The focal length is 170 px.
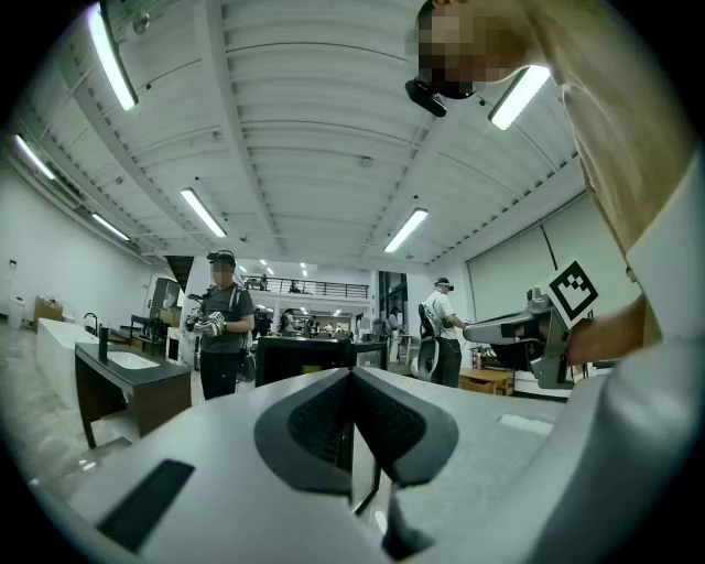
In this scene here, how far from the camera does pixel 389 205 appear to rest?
234.3cm

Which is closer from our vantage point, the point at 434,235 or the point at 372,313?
the point at 434,235

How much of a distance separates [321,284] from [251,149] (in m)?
3.57

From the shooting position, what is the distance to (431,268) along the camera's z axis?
4242mm

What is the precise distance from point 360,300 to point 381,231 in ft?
7.19

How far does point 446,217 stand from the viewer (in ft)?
8.30

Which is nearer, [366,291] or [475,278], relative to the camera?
[475,278]

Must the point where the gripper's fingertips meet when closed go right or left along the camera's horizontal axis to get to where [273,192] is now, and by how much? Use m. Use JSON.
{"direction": "left", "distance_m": 1.142}

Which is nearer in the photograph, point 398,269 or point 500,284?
point 500,284

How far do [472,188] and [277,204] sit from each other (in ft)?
9.60

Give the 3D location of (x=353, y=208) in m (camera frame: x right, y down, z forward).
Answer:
(0.028, -1.161, 2.508)

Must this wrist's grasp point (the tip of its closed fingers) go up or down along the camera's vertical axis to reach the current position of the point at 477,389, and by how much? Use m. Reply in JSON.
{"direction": "down", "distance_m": 1.306}

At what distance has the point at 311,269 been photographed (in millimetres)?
4573

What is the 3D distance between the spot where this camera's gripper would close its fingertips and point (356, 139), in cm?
201.8

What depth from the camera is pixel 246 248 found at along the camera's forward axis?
367.6 centimetres

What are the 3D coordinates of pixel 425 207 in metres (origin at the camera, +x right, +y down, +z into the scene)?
(1.170, -1.166, 2.354)

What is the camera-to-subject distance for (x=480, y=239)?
2719 mm

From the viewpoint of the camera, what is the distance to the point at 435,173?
68.15 inches

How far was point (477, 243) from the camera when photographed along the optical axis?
2.80 metres

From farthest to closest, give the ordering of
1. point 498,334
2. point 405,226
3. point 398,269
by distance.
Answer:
point 398,269
point 405,226
point 498,334

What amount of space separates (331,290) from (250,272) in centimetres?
240.3

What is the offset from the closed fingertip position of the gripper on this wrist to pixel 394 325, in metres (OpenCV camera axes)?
(1.176, 1.142, 4.231)

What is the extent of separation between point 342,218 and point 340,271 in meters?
2.12

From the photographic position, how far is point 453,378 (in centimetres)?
156.7

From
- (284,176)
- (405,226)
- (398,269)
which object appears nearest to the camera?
(284,176)

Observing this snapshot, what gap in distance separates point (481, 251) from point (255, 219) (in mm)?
4425

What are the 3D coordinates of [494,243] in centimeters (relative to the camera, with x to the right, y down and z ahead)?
(265.2, -70.0, 248.4)
